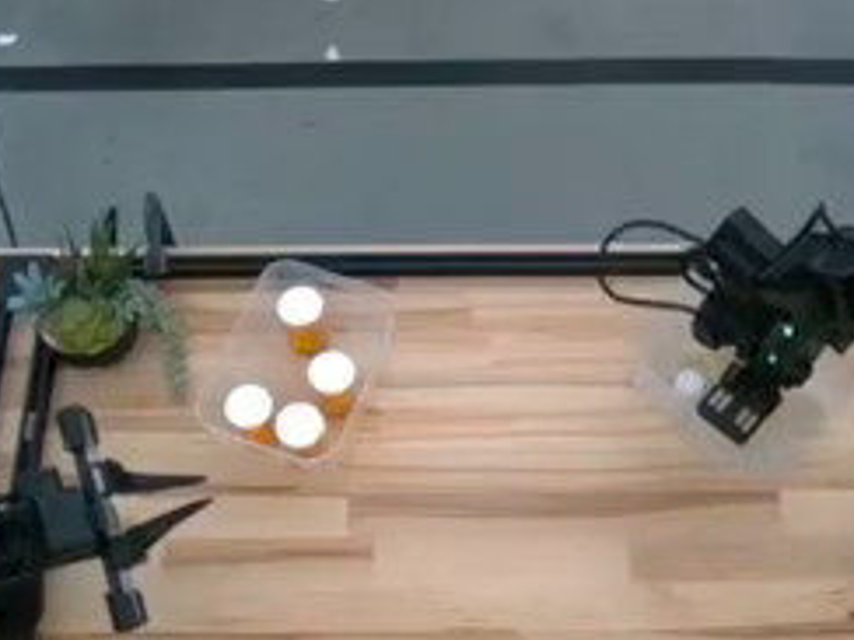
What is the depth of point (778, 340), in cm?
97.4
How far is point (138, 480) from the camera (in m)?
0.882
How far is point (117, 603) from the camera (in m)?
0.853
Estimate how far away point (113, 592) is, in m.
0.853
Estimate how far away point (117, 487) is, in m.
0.867
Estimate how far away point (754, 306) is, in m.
1.027
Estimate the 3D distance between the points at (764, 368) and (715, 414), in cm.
6.3
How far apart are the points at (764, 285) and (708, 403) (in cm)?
14.5
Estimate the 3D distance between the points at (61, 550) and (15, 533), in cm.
7.0
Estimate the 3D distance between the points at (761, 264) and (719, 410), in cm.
14.6
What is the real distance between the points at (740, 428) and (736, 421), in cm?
0.7
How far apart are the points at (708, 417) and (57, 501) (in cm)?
57.4
